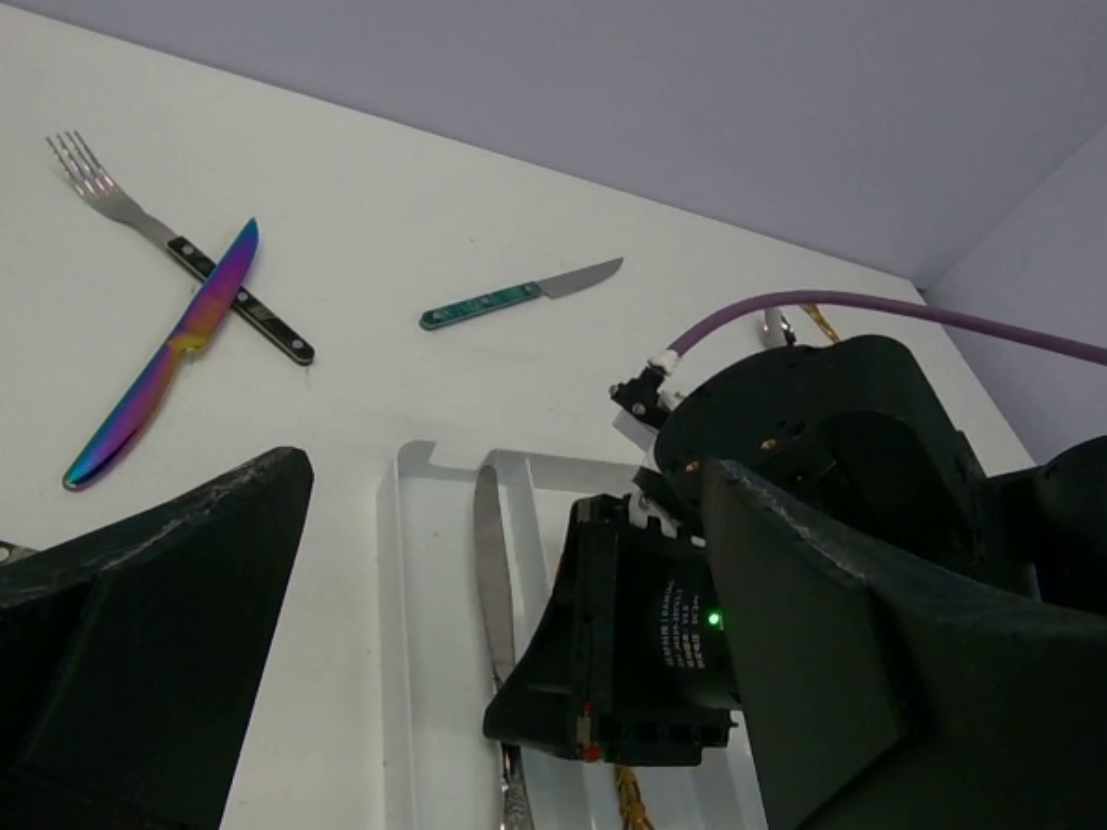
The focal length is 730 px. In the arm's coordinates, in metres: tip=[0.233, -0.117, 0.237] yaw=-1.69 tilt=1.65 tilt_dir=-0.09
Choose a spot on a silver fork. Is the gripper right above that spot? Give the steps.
Silver fork: pixel (90, 177)
Where the gripper would land: (281, 782)
Error right in the picture: about -0.200 m
Error up in the picture: about 0.321 m
Picture right, in the arm's axes = (cos(yaw), sin(yaw)) = (cos(-1.69), sin(-1.69)) = (-0.119, -0.993)
Picture up, in the arm's axes = (-sin(yaw), cos(yaw)) = (0.993, -0.119)
Move = error right * picture right + error up * picture up = -0.200 * (-0.119, -0.993) + 0.321 * (0.993, -0.119) = (0.343, 0.160) m
Target = tip + move = (0.233, -0.117) + (0.343, 0.160) = (0.576, 0.043) m
Length of the move = sqrt(0.343^2 + 0.160^2) = 0.378 m
Lined up (within 0.02 m)? 0.378 >= 0.02, so no
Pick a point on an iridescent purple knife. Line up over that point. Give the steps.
Iridescent purple knife: pixel (205, 313)
Where the gripper would land: (281, 782)
Error right in the picture: about -0.102 m
Error up in the picture: about 0.232 m
Picture right, in the arm's axes = (cos(yaw), sin(yaw)) = (cos(-1.69), sin(-1.69)) = (-0.119, -0.993)
Picture up, in the arm's axes = (-sin(yaw), cos(yaw)) = (0.993, -0.119)
Move = error right * picture right + error up * picture up = -0.102 * (-0.119, -0.993) + 0.232 * (0.993, -0.119) = (0.243, 0.074) m
Target = tip + move = (0.233, -0.117) + (0.243, 0.074) = (0.476, -0.043) m
Length of the move = sqrt(0.243^2 + 0.074^2) = 0.254 m
Lined up before the move (within 0.02 m)? 0.254 >= 0.02, so no
